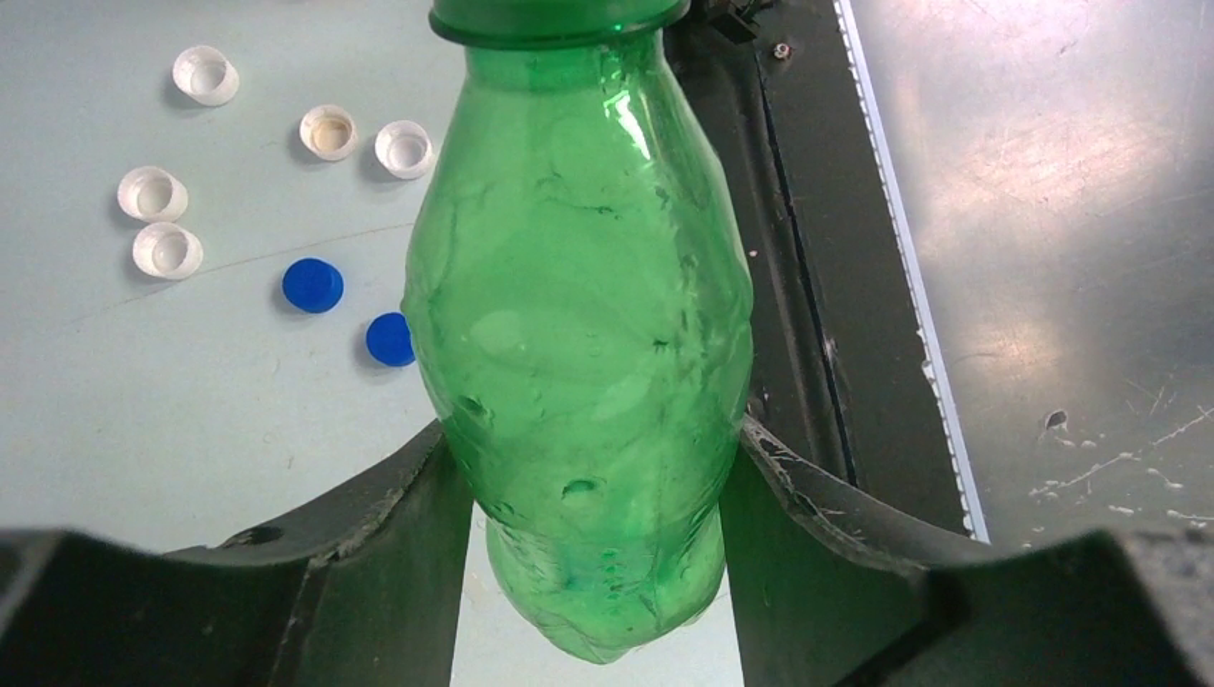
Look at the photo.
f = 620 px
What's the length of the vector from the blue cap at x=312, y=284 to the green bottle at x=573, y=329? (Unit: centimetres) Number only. 30.8
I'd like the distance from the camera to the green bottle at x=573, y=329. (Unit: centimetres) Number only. 8.5
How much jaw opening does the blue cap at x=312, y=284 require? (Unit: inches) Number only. 1.3
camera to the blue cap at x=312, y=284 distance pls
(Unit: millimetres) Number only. 345
